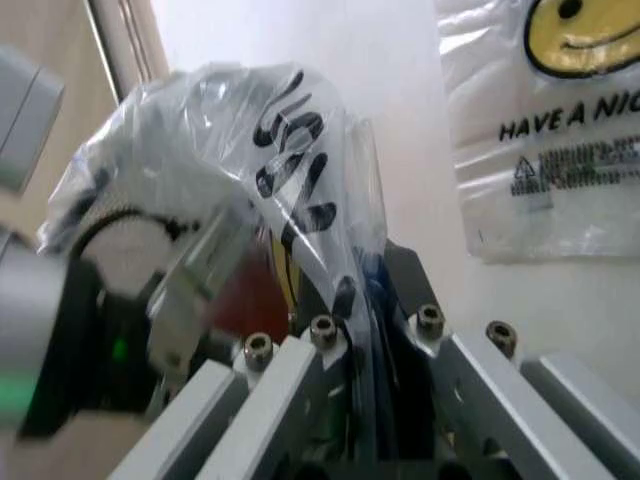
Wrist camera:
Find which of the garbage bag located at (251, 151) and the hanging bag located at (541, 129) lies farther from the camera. hanging bag
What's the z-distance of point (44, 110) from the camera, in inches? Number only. 5.5
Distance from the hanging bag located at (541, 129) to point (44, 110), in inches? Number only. 16.5
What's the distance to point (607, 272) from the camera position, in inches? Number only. 13.7
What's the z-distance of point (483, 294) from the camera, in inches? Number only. 17.4
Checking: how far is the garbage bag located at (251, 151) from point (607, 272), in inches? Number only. 16.0
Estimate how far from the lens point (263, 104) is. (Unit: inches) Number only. 5.4
